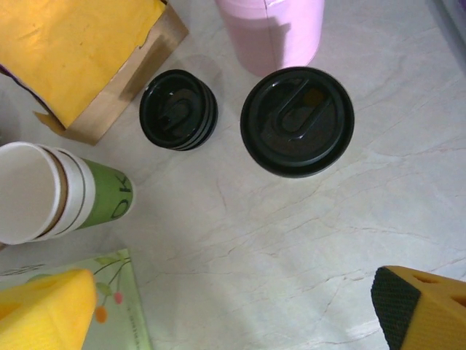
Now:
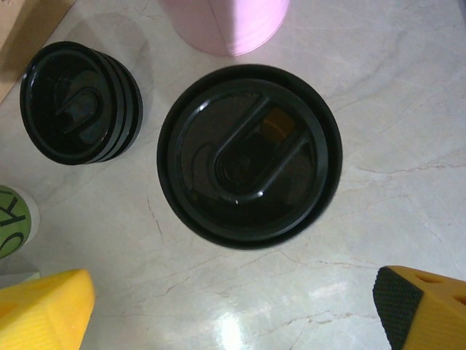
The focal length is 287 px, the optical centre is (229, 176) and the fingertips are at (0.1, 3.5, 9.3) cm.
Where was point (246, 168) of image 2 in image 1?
[294, 121]
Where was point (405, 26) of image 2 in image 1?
[404, 52]
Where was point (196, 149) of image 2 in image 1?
[265, 112]
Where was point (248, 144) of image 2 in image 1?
[296, 108]
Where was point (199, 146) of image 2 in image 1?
[267, 110]
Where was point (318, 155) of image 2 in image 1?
[338, 109]
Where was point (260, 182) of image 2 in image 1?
[302, 128]
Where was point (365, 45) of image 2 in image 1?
[376, 66]
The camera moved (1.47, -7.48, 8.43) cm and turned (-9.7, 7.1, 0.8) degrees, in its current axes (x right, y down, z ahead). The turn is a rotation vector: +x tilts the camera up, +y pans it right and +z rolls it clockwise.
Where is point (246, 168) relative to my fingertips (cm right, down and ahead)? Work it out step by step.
Same point in image 1: (294, 121)
Lens distortion: small
Corrected for the turn = (294, 121) rotated by (9.7, -7.1, -0.8) degrees = (258, 69)
Parallax in y = 69 − 168 = -99 px
Pixels from centre = 69 − 176 = -107 px
Depth = (focal length × move down − pixels from centre × move ahead) ÷ parallax = (287 × (-7.48) − (-107) × 8.43) ÷ (-99) = (-2146.76 − (-902.01)) ÷ (-99) = -1244.75 ÷ (-99) = 12.6 cm
Right of the camera = (x − centre x) × depth ÷ focal length = (246 − 229) × 12.6 ÷ 287 = 0.7 cm
Down from the camera = (y − centre y) × depth ÷ focal length = (168 − 176) × 12.6 ÷ 287 = -0.4 cm
From the fingertips = (right, down, depth) − fingertips = (0.7, -0.4, 12.6) − (0.1, 3.5, 9.3) = (0.6, -3.9, 3.3) cm
Is that point where the fingertips would close? no
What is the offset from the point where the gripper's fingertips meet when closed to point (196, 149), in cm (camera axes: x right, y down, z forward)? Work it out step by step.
Same point in image 1: (265, 112)
Lens distortion: small
Corrected for the turn = (265, 112) rotated by (9.7, -7.1, -0.8) degrees = (229, 59)
Parallax in y = 59 − 149 = -90 px
Pixels from centre = 59 − 176 = -117 px
Depth = (focal length × move down − pixels from centre × move ahead) ÷ parallax = (287 × (-7.48) − (-117) × 8.43) ÷ (-90) = (-2146.76 − (-986.31)) ÷ (-90) = -1160.45 ÷ (-90) = 12.9 cm
Right of the camera = (x − centre x) × depth ÷ focal length = (196 − 229) × 12.9 ÷ 287 = -1.5 cm
Down from the camera = (y − centre y) × depth ÷ focal length = (149 − 176) × 12.9 ÷ 287 = -1.2 cm
From the fingertips = (right, down, depth) − fingertips = (-1.5, -1.2, 12.9) − (0.1, 3.5, 9.3) = (-1.6, -4.7, 3.6) cm
Is that point where the fingertips would close? no
